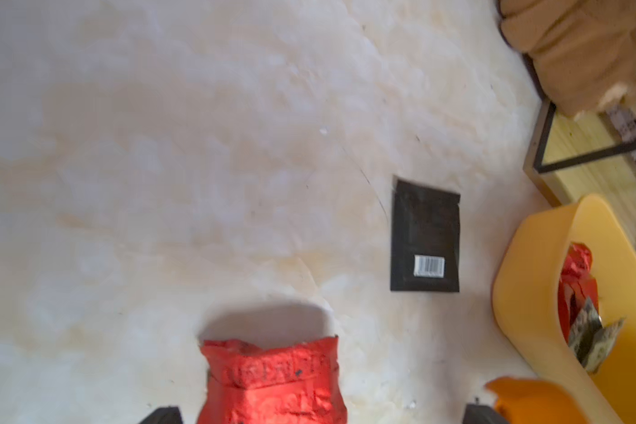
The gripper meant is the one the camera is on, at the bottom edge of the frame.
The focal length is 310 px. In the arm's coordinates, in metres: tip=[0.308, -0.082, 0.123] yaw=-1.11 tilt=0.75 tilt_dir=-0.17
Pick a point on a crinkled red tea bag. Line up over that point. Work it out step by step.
Crinkled red tea bag: pixel (272, 394)
Where the gripper would land: (245, 364)
Gap right in the image ≈ 0.016 m
Gap up in the image ≈ -0.018 m
Image right, in the arm's axes = (cos(yaw), sin(yaw)) = (cos(-1.11), sin(-1.11)) = (0.445, -0.896)
Image up, in the arm's axes = (-sin(yaw), cos(yaw)) = (0.896, 0.445)
Move = gap right * image right + gap up * image up = 0.016 * (0.445, -0.896) + (-0.018) * (0.896, 0.445) = (-0.009, -0.022) m
Target = tip + move = (0.308, -0.082) + (-0.009, -0.022) = (0.299, -0.104) m
Distance to move = sqrt((-0.009)^2 + (-0.022)^2) = 0.024 m
Lined up before moving (within 0.02 m)? 0.024 >= 0.02, so no
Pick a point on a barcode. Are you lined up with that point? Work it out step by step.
Barcode: pixel (429, 267)
Where the gripper would land: (245, 364)
Gap right in the image ≈ 0.169 m
Gap up in the image ≈ 0.057 m
Image right, in the arm's axes = (cos(yaw), sin(yaw)) = (cos(-1.11), sin(-1.11)) = (0.445, -0.896)
Image up, in the arm's axes = (-sin(yaw), cos(yaw)) = (0.896, 0.445)
Move = gap right * image right + gap up * image up = 0.169 * (0.445, -0.896) + 0.057 * (0.896, 0.445) = (0.126, -0.126) m
Target = tip + move = (0.308, -0.082) + (0.126, -0.126) = (0.434, -0.208) m
Distance to move = sqrt(0.126^2 + (-0.126)^2) = 0.178 m
Lined up (within 0.02 m)? 0.178 >= 0.02, so no
